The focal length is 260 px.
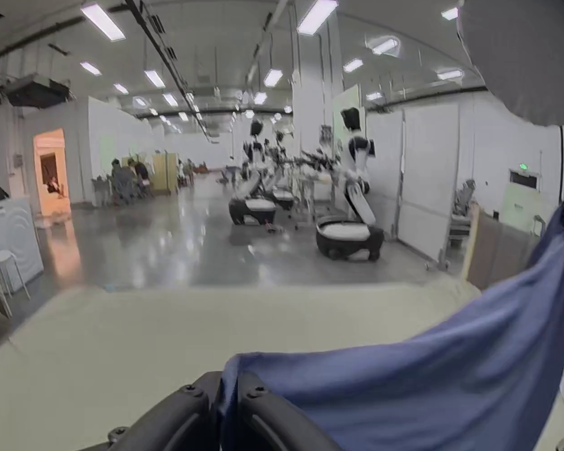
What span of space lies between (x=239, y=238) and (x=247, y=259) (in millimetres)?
797

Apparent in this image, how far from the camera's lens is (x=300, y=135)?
5.908 m

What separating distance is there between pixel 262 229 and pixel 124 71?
6.929 m

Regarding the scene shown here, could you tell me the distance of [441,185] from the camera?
102.82 inches

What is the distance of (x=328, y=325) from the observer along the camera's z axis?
0.776 meters

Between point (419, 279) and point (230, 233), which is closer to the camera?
point (419, 279)

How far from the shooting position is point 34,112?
442.4 centimetres

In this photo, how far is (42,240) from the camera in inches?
115.79

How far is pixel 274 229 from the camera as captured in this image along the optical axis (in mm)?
3632

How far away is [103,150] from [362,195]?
6928 millimetres

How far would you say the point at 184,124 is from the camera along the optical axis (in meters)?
7.224

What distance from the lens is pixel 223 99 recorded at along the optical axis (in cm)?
763.9

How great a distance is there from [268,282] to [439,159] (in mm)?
2375

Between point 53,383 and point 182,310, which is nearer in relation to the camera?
point 53,383

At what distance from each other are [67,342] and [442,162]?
3389 mm

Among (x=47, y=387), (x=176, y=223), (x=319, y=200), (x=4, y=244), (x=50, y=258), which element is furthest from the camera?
(x=319, y=200)

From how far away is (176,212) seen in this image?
5001 mm

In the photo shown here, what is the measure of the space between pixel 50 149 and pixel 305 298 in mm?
7957

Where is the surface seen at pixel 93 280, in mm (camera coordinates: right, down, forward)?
(-1727, 465, 1888)

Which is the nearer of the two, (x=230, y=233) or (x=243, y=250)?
(x=243, y=250)

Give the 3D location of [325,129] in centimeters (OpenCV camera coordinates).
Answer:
(106.4, -221.4, 573.9)

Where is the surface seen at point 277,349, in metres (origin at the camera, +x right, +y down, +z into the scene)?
(-0.004, 0.334, 0.643)

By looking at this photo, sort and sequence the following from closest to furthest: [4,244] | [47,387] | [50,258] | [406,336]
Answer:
[47,387] < [406,336] < [4,244] < [50,258]
